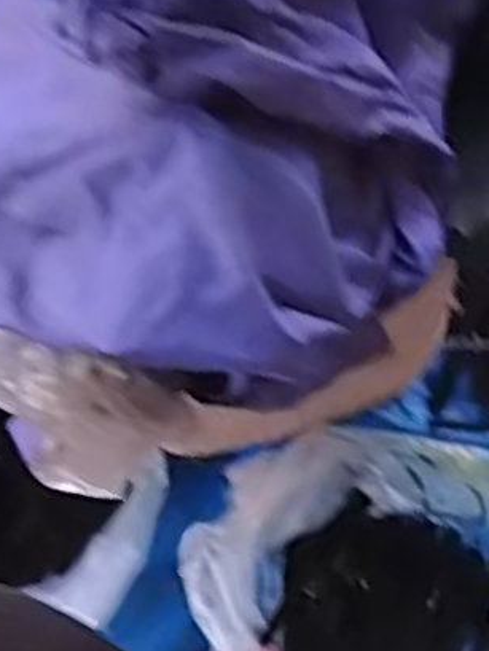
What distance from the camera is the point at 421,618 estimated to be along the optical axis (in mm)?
726

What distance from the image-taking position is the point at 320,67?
1.740 ft

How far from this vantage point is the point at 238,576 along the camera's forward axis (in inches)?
27.27

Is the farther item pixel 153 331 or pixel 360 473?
pixel 360 473

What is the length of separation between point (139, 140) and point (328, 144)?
0.10 meters

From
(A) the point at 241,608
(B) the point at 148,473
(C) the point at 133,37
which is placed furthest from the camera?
(B) the point at 148,473

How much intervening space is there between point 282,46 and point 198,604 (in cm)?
37.6

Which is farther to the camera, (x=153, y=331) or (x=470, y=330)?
(x=470, y=330)

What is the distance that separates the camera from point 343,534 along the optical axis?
75.9cm

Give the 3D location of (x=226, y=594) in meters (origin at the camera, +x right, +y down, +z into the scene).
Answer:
(-0.013, 0.193, 0.686)

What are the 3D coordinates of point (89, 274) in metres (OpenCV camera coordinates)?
(-0.077, -0.024, 0.510)

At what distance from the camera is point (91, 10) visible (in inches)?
18.75

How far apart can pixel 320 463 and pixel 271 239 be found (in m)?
0.28

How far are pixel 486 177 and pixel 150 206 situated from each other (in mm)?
230

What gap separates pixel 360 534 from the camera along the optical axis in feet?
2.47

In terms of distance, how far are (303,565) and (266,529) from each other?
76 millimetres

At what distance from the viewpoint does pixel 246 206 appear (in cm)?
49.3

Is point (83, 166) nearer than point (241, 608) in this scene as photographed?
Yes

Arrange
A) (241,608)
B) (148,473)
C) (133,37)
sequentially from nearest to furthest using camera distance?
(133,37) < (241,608) < (148,473)

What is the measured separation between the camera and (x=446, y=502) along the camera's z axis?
729 millimetres

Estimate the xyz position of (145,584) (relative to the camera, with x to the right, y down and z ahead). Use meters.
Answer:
(-0.077, 0.201, 0.743)

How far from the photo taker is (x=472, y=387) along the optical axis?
849mm

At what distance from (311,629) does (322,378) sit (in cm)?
29.7
